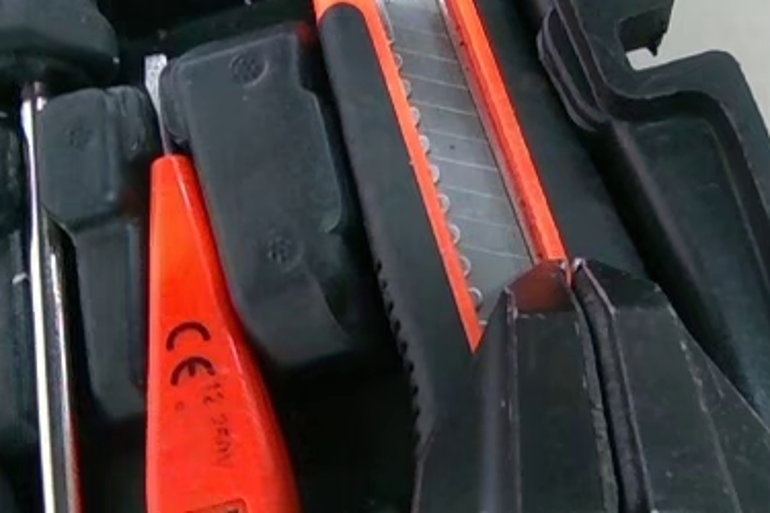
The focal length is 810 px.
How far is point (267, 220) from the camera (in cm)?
10.9
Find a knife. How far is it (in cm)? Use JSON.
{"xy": [434, 101], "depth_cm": 11.6}
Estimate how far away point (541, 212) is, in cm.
10.8
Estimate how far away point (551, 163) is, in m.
0.111
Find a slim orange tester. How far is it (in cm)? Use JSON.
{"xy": [208, 475], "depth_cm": 10.0}
